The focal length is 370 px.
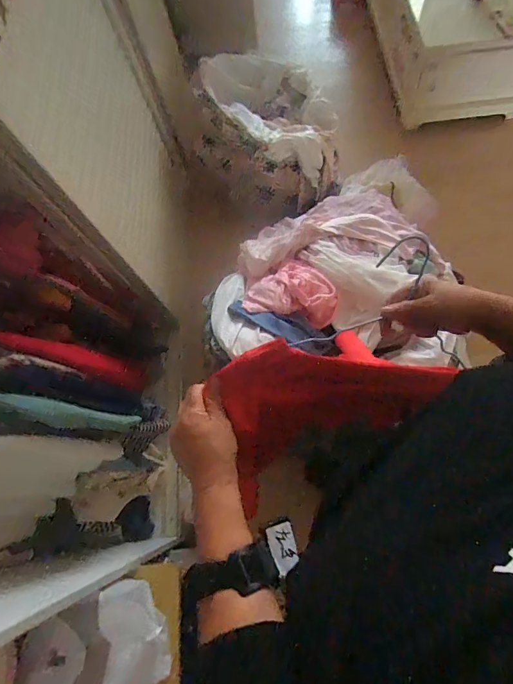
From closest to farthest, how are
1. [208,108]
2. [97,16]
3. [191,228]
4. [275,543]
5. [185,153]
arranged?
[275,543]
[97,16]
[208,108]
[185,153]
[191,228]

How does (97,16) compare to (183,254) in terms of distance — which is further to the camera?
(183,254)

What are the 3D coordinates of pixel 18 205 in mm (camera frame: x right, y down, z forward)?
(-448, -266, 738)

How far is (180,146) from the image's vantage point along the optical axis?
4.473 feet

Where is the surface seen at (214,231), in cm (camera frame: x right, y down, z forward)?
(-17.6, -48.9, 161.2)

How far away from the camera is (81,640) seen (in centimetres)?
79.7

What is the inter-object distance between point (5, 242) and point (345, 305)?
0.732 meters

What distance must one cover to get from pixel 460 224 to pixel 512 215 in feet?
1.002

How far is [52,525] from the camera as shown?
39.34 inches

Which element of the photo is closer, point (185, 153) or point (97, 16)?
point (97, 16)

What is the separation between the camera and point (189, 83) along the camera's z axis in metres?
1.288

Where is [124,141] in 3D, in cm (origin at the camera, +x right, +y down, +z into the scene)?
(-46.5, -72.6, 133.7)

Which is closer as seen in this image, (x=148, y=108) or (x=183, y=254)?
(x=148, y=108)

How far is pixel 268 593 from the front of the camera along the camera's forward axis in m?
0.331

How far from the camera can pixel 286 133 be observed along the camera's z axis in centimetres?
127.6

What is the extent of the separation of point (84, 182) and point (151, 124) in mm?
328

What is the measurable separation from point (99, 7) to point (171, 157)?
0.461 m

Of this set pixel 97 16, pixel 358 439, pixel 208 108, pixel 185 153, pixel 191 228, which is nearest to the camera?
pixel 358 439

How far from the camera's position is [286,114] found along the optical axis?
173.7cm

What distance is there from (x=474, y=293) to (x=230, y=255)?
1.397 metres

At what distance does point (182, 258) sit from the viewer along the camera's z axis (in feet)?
5.619

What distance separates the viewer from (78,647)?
78.8cm

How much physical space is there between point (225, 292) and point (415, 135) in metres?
1.522
